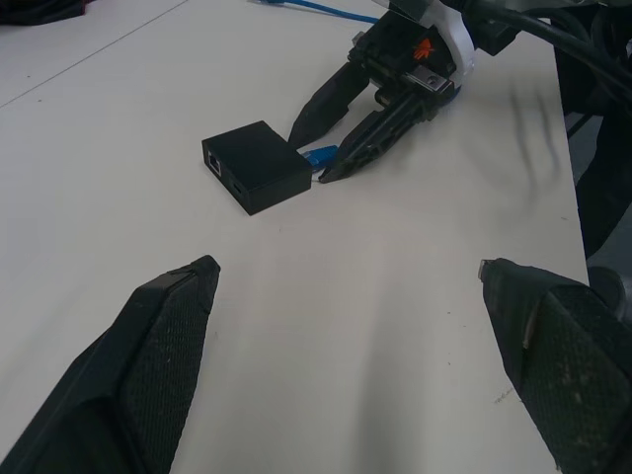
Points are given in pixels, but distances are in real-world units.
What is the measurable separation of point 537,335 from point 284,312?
0.436 ft

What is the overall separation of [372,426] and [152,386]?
12.1 cm

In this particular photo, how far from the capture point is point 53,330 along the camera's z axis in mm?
178

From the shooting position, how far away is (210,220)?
0.747ft

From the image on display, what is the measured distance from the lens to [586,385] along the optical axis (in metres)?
0.06

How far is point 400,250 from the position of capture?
0.734ft

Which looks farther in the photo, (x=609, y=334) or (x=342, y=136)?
(x=342, y=136)

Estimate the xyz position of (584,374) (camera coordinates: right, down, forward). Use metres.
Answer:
(0.043, 0.022, 0.062)

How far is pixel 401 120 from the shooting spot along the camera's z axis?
23.3 centimetres

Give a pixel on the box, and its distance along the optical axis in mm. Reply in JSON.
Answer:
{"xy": [257, 168], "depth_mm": 231}

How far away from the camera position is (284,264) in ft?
0.69

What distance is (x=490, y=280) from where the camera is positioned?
0.10 m

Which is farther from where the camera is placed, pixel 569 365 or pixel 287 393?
pixel 287 393

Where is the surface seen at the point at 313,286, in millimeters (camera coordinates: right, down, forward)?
(-1, 25, 203)

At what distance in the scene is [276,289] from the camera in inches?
7.87

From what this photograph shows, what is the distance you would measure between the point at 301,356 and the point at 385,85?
0.576ft
